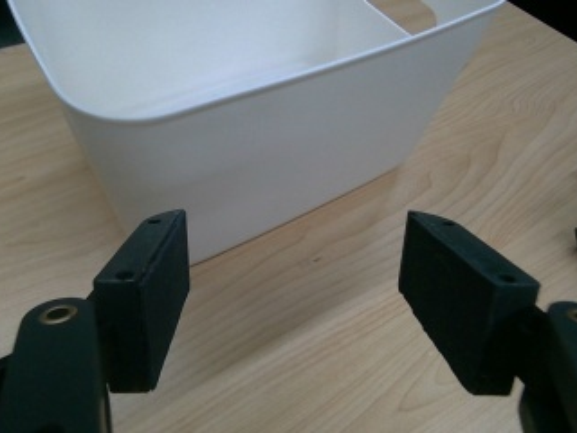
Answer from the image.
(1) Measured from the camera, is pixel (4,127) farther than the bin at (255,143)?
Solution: Yes.
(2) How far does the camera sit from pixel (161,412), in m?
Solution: 0.22 m.
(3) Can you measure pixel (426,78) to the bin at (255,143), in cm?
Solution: 12 cm.
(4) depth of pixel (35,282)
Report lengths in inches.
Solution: 10 in.
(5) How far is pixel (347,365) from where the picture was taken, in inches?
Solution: 10 in.
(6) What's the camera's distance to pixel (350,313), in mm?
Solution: 270 mm.
